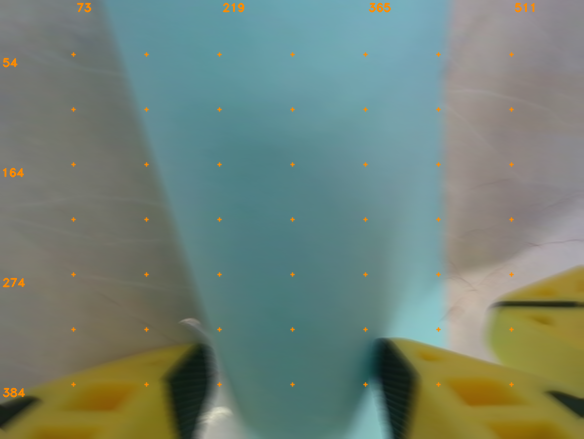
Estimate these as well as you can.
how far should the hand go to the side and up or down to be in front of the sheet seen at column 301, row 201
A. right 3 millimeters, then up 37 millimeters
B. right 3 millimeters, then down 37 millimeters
A. right 3 millimeters, then up 37 millimeters
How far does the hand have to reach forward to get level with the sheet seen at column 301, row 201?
14 millimeters
